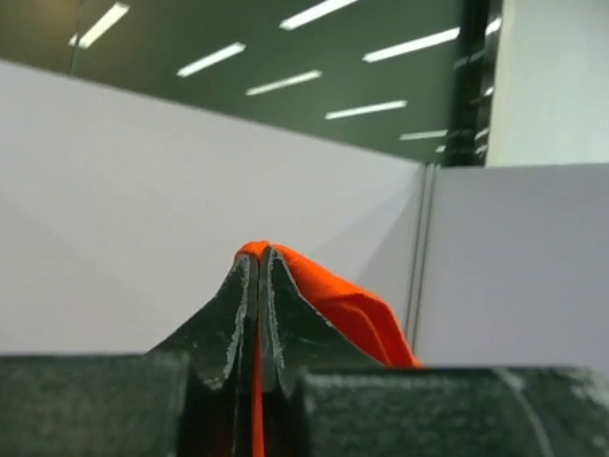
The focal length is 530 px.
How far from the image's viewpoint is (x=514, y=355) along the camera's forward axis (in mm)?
1096

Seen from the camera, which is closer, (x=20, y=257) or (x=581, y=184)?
(x=20, y=257)

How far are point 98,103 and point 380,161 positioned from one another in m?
0.644

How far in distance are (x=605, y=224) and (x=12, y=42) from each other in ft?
3.828

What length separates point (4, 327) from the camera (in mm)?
793

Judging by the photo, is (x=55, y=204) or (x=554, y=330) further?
(x=554, y=330)

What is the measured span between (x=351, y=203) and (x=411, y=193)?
7.52 inches

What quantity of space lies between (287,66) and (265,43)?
8.4 centimetres

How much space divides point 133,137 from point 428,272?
0.769 meters

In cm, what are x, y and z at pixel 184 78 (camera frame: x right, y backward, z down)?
(-28.1, -118.7, -34.9)

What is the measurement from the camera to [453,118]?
1754mm

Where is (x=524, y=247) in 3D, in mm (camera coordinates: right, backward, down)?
(449, -1114, 37)

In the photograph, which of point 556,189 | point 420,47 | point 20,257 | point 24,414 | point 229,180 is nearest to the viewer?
point 24,414

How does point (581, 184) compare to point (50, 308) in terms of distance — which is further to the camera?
point (581, 184)

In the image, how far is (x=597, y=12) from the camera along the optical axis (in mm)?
2071

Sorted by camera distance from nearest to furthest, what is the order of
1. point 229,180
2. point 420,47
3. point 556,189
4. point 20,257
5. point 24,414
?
1. point 24,414
2. point 20,257
3. point 229,180
4. point 556,189
5. point 420,47

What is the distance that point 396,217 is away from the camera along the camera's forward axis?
1264mm

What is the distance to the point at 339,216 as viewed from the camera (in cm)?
116.4

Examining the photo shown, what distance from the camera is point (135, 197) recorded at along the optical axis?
89.7 cm

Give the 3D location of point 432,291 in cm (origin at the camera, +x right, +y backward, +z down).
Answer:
(30.1, -127.6, 14.7)

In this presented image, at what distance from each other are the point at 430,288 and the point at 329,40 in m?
0.715

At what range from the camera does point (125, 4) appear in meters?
1.087

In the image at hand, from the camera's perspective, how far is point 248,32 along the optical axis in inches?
50.45
